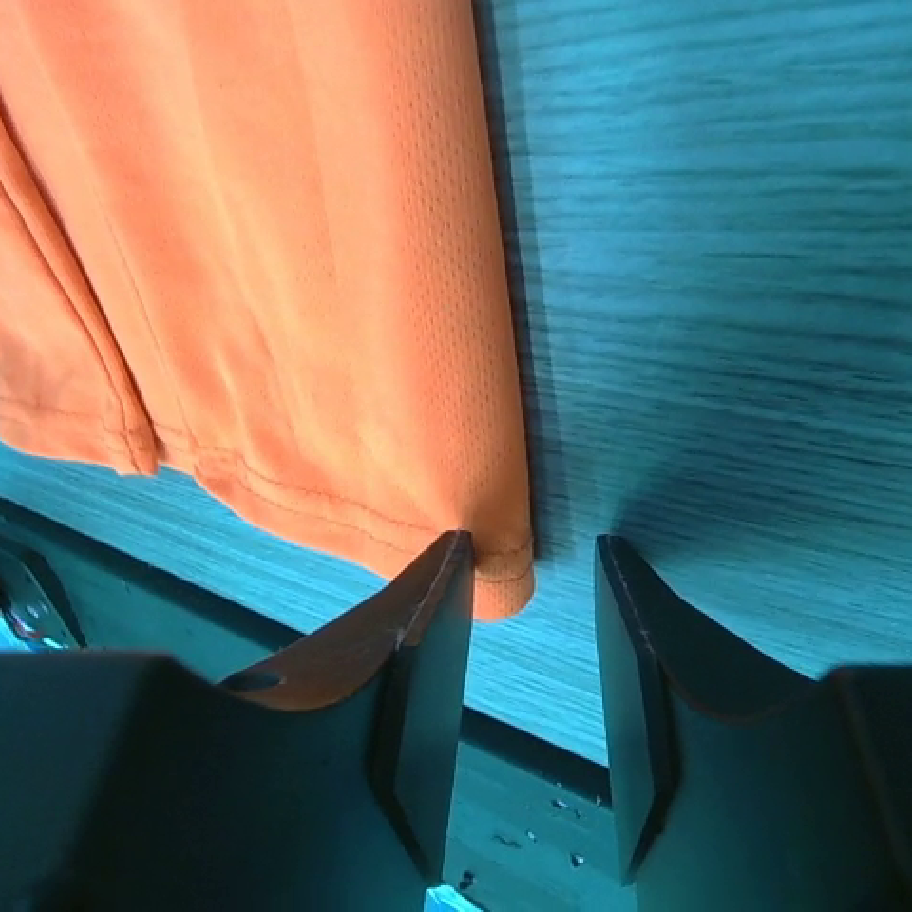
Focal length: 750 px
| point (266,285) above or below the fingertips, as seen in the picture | above |
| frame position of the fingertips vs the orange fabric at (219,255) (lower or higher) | lower |
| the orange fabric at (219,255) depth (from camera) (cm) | 16.4 |
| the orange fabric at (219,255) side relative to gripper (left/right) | left |
